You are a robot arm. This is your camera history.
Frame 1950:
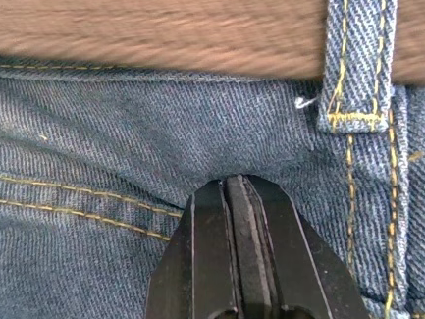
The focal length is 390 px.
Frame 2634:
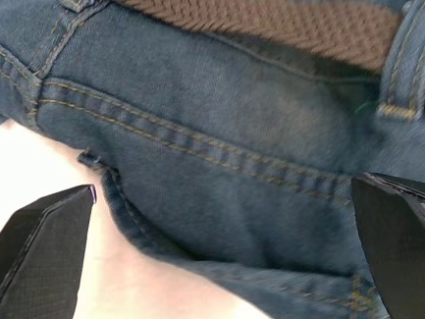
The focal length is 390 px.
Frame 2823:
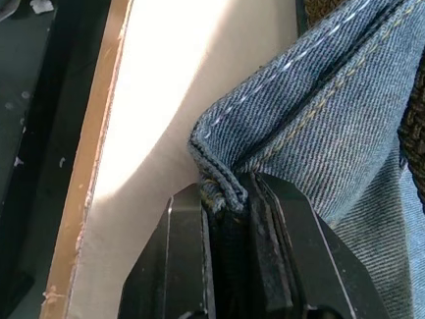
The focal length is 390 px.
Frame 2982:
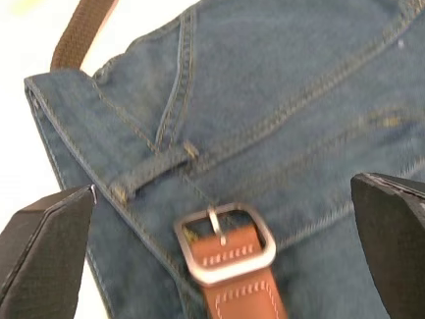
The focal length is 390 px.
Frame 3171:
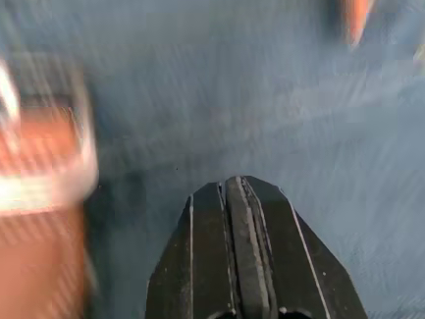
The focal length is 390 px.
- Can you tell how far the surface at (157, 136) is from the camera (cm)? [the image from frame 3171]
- Approx. 13.6 cm.
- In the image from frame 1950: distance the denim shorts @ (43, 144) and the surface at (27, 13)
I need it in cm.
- Approx. 3.2 cm.
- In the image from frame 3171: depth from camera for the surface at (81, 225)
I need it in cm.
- Approx. 10.7 cm.
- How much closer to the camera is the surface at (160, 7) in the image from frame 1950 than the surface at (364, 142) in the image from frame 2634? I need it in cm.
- 3.3 cm.
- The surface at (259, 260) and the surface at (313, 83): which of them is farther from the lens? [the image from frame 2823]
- The surface at (313, 83).
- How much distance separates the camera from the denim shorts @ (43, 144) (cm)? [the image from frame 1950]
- Approx. 9.9 cm.
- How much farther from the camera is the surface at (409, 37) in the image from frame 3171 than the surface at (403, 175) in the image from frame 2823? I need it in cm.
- 2.9 cm.
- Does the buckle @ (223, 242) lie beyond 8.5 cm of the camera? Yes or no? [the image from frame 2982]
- Yes.
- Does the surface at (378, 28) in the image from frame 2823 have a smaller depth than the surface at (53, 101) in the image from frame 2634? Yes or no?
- Yes.
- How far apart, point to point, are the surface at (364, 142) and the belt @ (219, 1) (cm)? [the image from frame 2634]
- Approx. 6.7 cm.
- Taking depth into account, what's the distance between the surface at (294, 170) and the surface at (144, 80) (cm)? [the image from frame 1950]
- Approx. 3.9 cm.
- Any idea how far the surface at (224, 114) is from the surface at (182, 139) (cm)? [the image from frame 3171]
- Approx. 1.8 cm.
